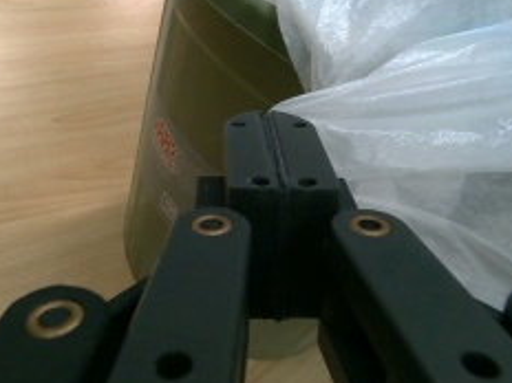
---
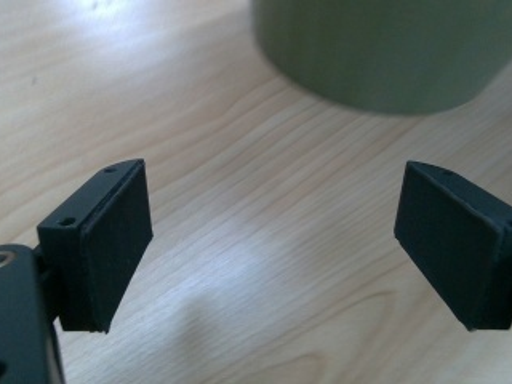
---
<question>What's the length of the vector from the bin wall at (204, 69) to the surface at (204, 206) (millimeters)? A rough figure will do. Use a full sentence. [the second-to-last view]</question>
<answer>The surface at (204, 206) lies at a distance from the bin wall at (204, 69) of about 92 mm.</answer>
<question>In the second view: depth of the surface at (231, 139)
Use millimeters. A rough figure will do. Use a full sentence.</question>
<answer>Relative to the camera, the surface at (231, 139) sits at a depth of 182 mm.</answer>
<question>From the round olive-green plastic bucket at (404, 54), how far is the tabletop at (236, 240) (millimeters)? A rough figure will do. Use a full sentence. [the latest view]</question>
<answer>The distance of the round olive-green plastic bucket at (404, 54) from the tabletop at (236, 240) is about 115 mm.</answer>
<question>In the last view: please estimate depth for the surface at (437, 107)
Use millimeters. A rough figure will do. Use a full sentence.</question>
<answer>The distance between the lens and the surface at (437, 107) is 191 mm.</answer>
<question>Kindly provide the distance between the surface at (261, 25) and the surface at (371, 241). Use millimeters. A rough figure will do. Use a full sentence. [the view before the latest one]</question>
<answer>The estimated distance from the surface at (371, 241) to the surface at (261, 25) is 85 mm.</answer>
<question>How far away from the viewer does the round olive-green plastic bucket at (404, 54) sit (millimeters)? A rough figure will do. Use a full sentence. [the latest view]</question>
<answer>In camera coordinates, the round olive-green plastic bucket at (404, 54) has a depth of 160 mm.</answer>
